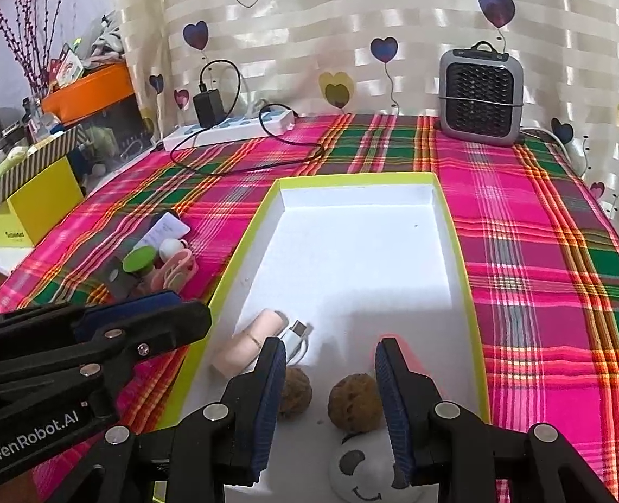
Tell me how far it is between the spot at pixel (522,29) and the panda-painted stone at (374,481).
58.5 centimeters
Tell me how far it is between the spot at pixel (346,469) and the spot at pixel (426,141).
42.4 centimeters
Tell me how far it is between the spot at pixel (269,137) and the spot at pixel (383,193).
30.3 centimeters
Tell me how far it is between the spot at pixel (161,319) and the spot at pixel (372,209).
22.4 centimeters
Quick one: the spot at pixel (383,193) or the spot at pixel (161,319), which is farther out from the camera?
the spot at pixel (383,193)
